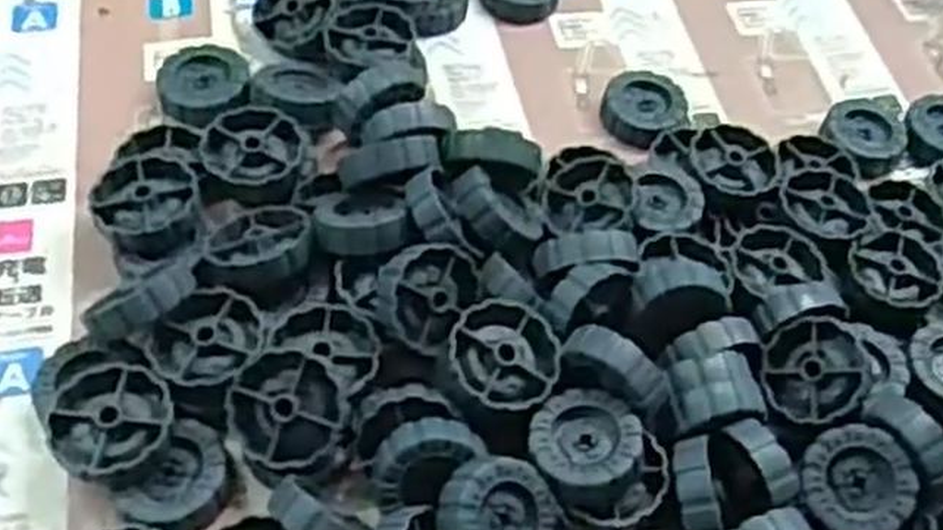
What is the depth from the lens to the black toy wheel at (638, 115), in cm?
52.9
